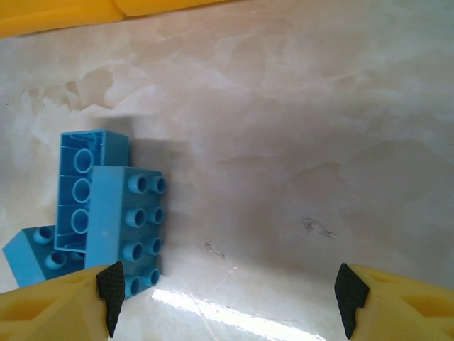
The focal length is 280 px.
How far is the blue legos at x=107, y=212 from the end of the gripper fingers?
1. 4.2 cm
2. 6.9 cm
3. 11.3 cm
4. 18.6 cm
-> 2
